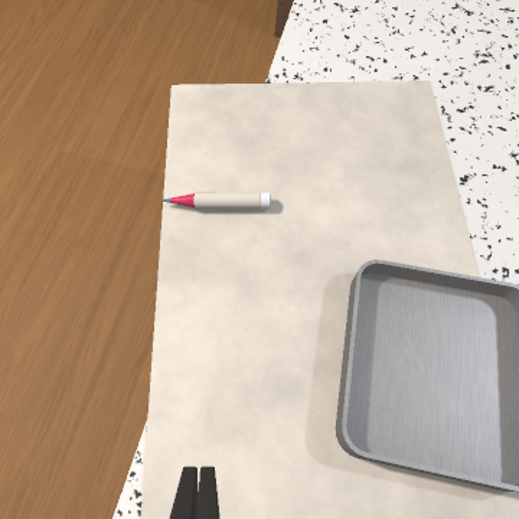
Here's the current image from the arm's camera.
### How far ahead of your fingertips is the marker at <224, 201>, counting only the way the gripper faces? Answer in centimetres.
25 cm

### Which way is the tray at <443, 376>, left or right of the gripper jaws?
right

### does the surface at <453, 480> fall within 10 cm of gripper tips
Answer yes or no.
no

### In this wrist-cam shot, is the surface at <469, 263> right of the fingers? Answer yes or no.
yes

